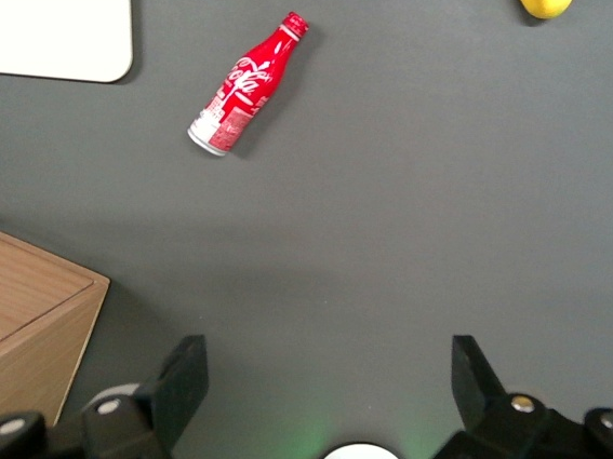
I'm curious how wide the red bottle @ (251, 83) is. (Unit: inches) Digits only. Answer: 2.0
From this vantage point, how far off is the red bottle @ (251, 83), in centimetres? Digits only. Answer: 46.7
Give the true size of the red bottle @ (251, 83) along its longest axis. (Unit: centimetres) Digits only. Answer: 18.7
